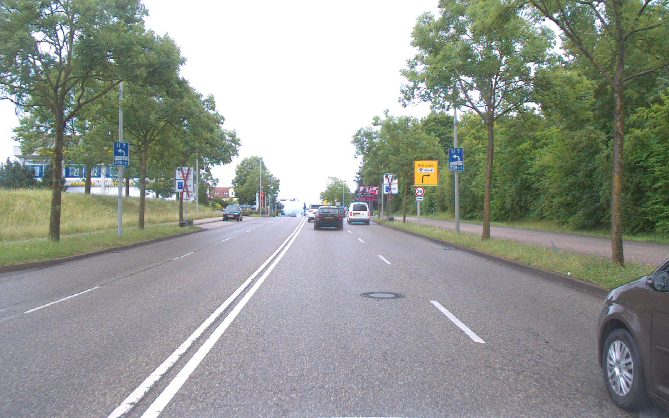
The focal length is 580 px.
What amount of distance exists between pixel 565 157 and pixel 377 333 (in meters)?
28.2

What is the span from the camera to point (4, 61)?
1887 centimetres

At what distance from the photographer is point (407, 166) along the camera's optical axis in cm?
3927

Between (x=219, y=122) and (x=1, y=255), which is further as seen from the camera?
(x=219, y=122)

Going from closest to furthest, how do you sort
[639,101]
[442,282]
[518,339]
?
1. [518,339]
2. [442,282]
3. [639,101]

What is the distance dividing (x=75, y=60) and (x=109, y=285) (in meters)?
11.2

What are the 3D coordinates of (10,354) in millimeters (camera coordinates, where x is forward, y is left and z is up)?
(6266, 3479, -1496)

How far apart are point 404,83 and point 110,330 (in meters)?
16.7

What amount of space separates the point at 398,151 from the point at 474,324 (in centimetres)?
3353

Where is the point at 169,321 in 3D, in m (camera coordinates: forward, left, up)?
(7.71, 2.20, -1.43)

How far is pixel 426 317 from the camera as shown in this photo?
796cm

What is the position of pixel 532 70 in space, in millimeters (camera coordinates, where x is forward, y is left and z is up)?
(20603, -7099, 4754)

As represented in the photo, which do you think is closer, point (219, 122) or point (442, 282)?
point (442, 282)

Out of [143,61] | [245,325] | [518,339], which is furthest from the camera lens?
[143,61]

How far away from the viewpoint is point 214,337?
6.66m

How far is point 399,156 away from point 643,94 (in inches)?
625

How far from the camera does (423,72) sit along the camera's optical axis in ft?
72.3

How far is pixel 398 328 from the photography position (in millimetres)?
7168

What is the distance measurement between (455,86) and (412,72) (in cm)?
210

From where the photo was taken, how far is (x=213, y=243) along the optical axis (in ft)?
79.9

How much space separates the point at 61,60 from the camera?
19642 mm

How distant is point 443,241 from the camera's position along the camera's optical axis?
24579 mm

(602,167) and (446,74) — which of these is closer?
(446,74)
